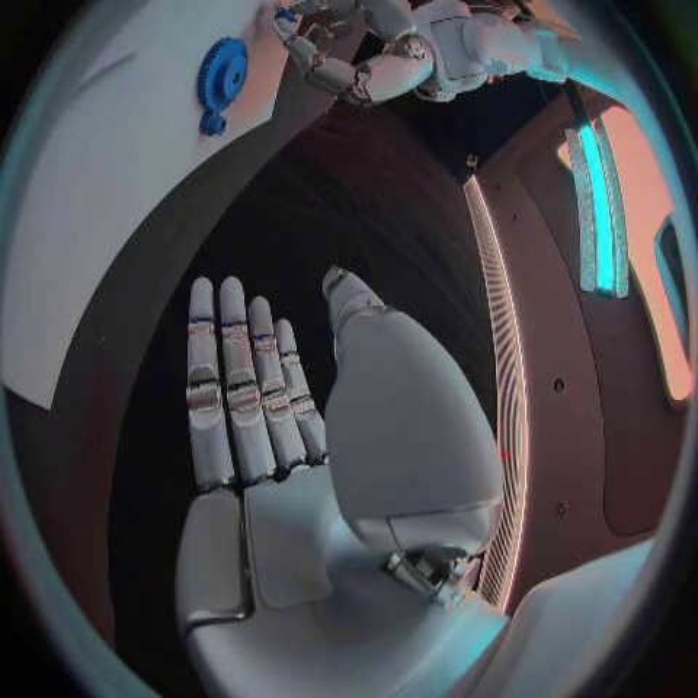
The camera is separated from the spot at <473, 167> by 172.7 cm.
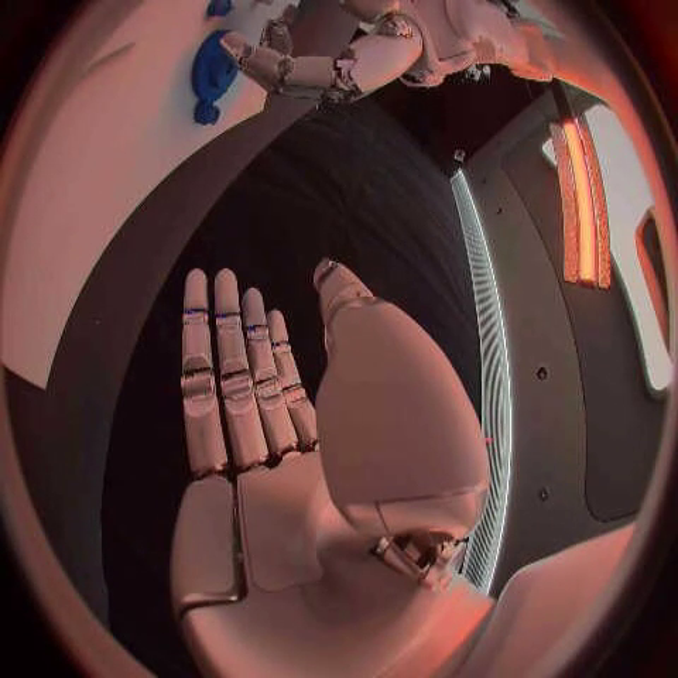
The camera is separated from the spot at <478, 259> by 160.2 cm.
